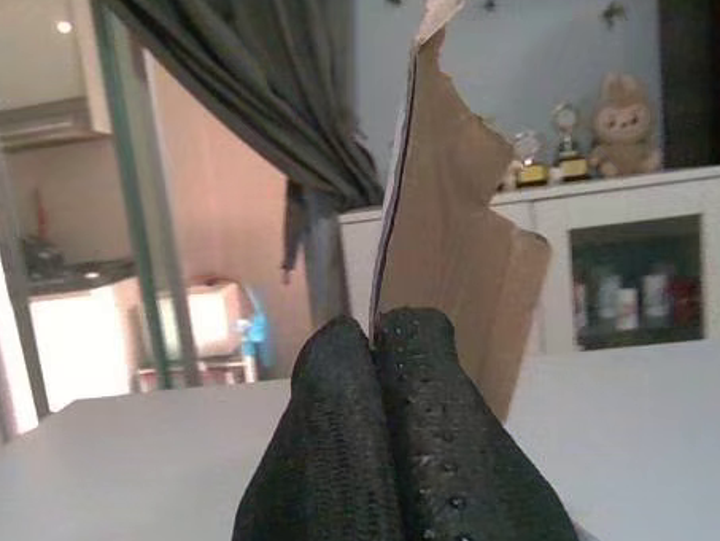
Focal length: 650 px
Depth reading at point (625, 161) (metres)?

I'd estimate 1.333 meters.

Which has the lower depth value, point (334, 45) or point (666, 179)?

That's point (666, 179).

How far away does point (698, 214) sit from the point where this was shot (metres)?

Close to 1.103 meters.

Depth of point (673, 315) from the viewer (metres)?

Point (673, 315) sits about 1.154 meters away.

